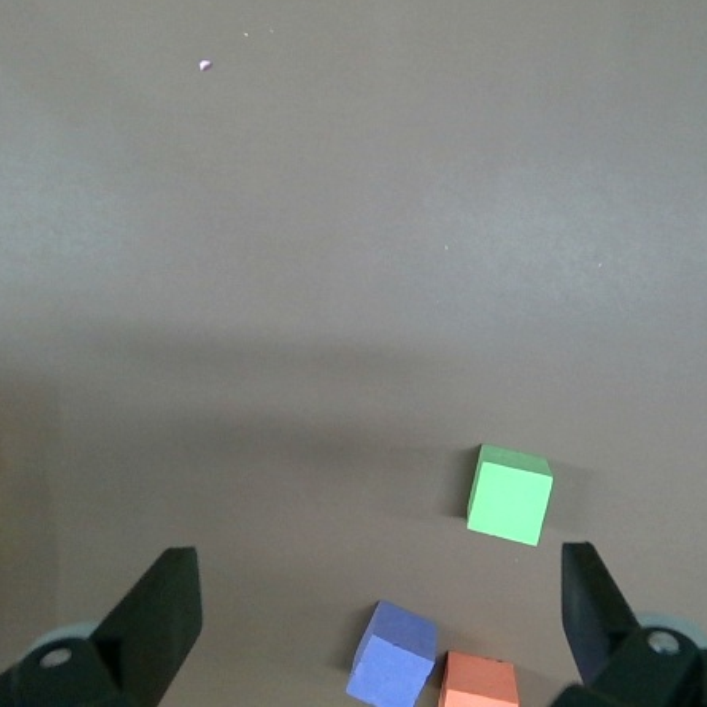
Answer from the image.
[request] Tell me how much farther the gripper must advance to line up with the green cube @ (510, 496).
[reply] 0.33 m
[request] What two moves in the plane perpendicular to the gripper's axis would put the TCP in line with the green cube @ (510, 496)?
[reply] 0.09 m to the right, 0.12 m down
